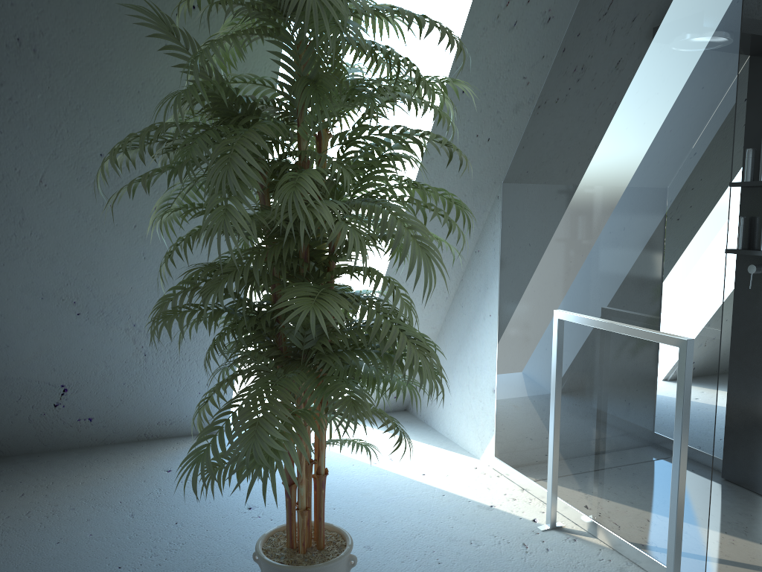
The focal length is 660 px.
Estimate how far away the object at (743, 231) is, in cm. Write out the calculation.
Edges: (744, 216), (742, 249)
Actual span ≈ 14.6 cm
Span in the image = √((744 − 742)² + (249 − 216)²) = 33 px
Depth = focal length × actual span ÷ span in the image = 660 × 14.6 ÷ 33 = 292.0 cm
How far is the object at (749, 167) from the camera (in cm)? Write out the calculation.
Edges: (750, 148), (747, 182)
Actual span ≈ 14.8 cm
Span in the image = √((750 − 747)² + (182 − 148)²) = 34 px
Depth = focal length × actual span ÷ span in the image = 660 × 14.8 ÷ 34 = 287.3 cm
